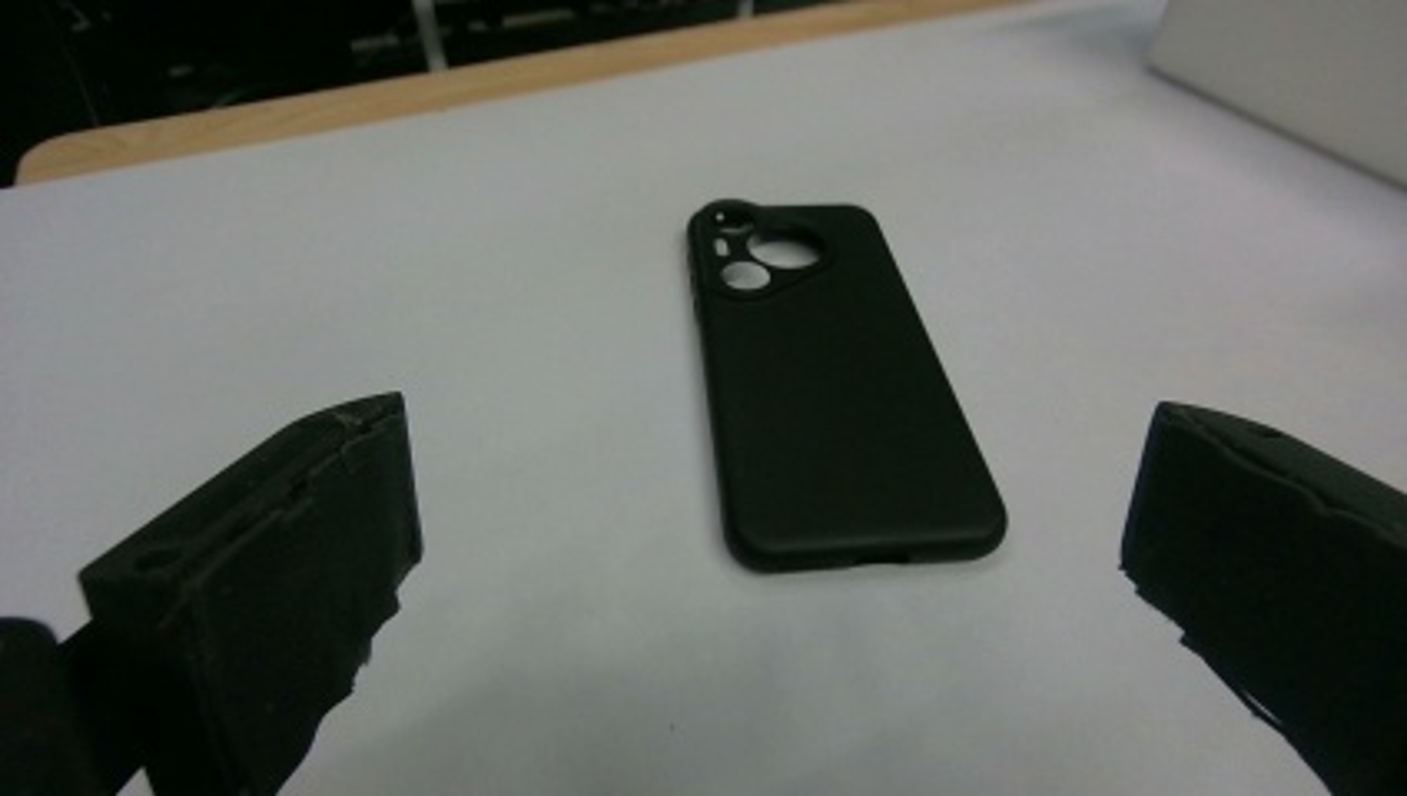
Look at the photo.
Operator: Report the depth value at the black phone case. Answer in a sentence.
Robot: Its depth is about 20.0 cm.
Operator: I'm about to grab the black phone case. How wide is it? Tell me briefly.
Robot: 7.6 cm, roughly.
